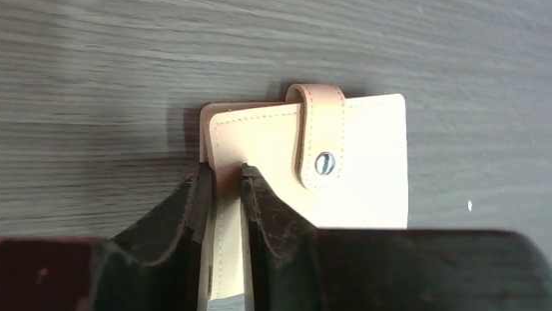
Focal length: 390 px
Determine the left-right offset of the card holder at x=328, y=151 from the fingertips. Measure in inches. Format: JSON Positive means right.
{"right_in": 1.7}
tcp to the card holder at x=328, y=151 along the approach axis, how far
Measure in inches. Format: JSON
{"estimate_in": 0.5}
